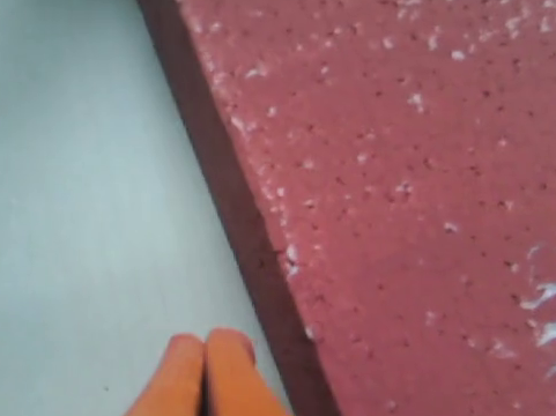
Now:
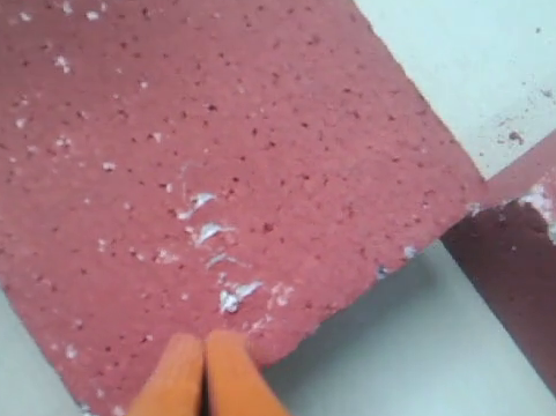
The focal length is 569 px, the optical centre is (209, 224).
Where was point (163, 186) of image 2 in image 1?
[508, 265]
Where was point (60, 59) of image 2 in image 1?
[416, 96]
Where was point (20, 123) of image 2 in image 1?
[361, 158]
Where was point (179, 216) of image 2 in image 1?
[522, 305]
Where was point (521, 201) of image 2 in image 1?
out of view
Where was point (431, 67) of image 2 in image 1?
out of view
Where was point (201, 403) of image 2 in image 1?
on the gripper
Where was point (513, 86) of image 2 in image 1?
out of view
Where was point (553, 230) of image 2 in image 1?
out of view
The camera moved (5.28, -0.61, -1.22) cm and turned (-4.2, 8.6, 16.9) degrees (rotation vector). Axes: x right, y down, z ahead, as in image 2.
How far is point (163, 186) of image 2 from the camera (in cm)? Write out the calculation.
Match in image 1: (508, 265)
Lens distortion: small
With the camera's turn undone = (508, 265) rotated by (4.2, -8.6, -16.9) degrees = (401, 151)
Disparity in x = 401 − 163 = 238 px
Pixels from centre = 401 − 209 = 192 px
Depth = (focal length × move right − pixels from centre × move ahead) / disparity = (569 × 5.28 − 192 × (-1.22)) / 238 = (3004.32 − (-234.24)) / 238 = 3238.56 / 238 = 13.6 cm
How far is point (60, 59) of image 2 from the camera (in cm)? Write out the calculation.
Match in image 1: (416, 96)
Lens distortion: small
With the camera's turn undone = (416, 96) rotated by (4.2, -8.6, -16.9) degrees = (278, 15)
Disparity in x = 278 − 60 = 218 px
Pixels from centre = 278 − 209 = 69 px
Depth = (focal length × move right − pixels from centre × move ahead) / disparity = (569 × 5.28 − 69 × (-1.22)) / 218 = (3004.32 − (-84.18)) / 218 = 3088.5 / 218 = 14.2 cm
